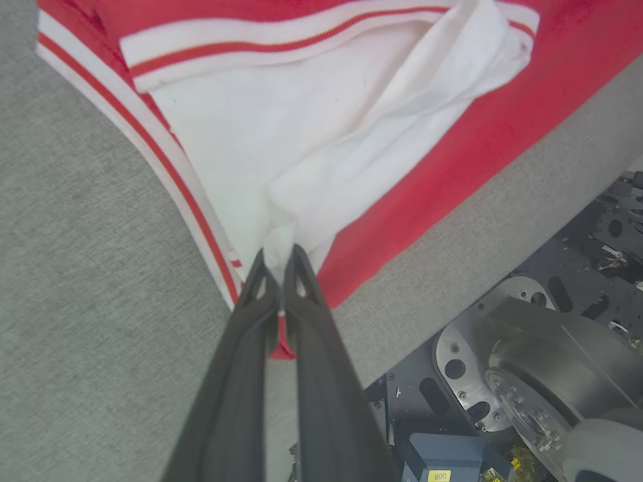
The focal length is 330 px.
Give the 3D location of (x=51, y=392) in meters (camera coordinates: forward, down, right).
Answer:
(0.142, 0.071, -0.125)

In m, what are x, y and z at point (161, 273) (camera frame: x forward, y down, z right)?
(0.147, 0.015, -0.073)

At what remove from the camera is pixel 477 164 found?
0.597ft

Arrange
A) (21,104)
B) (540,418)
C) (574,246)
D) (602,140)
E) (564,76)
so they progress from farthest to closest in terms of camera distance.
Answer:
(574,246) > (540,418) > (602,140) > (564,76) > (21,104)

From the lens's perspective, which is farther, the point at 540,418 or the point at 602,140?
the point at 540,418

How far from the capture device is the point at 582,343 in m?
0.344

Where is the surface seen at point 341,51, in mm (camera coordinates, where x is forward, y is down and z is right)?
(141, -83, 9)

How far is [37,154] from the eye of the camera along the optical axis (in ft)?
0.419

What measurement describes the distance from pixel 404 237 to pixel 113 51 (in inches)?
6.20

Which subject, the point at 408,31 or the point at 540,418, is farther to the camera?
the point at 540,418

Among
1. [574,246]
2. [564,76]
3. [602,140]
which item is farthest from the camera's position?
[574,246]

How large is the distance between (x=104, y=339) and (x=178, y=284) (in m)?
0.042

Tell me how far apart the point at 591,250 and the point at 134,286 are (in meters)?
0.634

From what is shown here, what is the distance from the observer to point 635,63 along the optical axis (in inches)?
8.29

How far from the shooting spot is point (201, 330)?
0.515 feet

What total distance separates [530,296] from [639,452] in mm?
327

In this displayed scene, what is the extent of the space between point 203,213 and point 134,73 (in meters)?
0.063

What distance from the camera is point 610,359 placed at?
332mm

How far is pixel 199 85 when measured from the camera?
12.8 cm

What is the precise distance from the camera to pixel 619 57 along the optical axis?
0.642ft

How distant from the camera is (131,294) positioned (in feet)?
0.474

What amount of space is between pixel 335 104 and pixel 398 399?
1.434ft

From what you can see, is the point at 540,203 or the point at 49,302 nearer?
the point at 49,302
